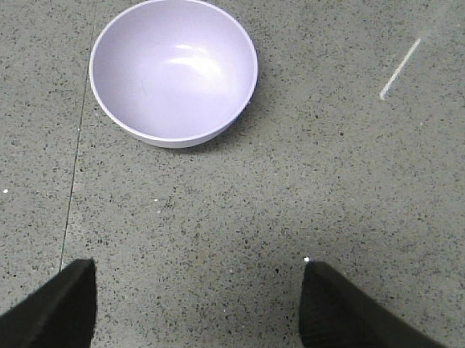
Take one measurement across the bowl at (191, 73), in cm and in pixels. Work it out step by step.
Physical size ≈ 13.2 cm
Edge pixels: (89, 73), (257, 73)
Size in pixels = 257 − 89 = 168 px
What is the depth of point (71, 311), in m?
0.095
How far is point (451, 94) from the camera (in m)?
0.391
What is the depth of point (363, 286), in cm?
33.1
